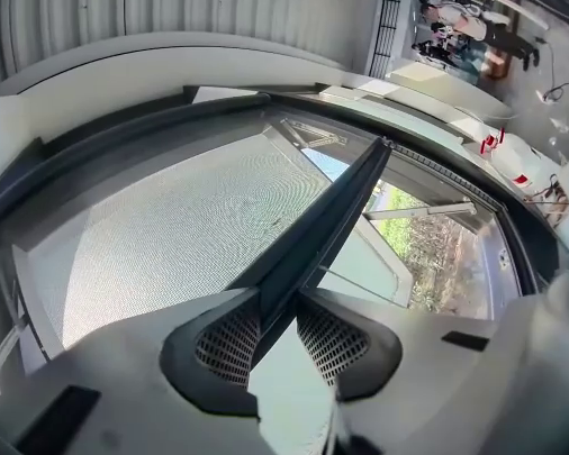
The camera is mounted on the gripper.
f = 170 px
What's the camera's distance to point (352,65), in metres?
I'd estimate 2.563m.

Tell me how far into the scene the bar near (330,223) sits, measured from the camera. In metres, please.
It's roughly 0.149m from the lens.

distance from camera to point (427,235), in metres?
Point (427,235) sits about 1.621m away.

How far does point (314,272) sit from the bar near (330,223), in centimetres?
I'd say 4.6cm.

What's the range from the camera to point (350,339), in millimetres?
71mm.

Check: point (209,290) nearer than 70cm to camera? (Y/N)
Y

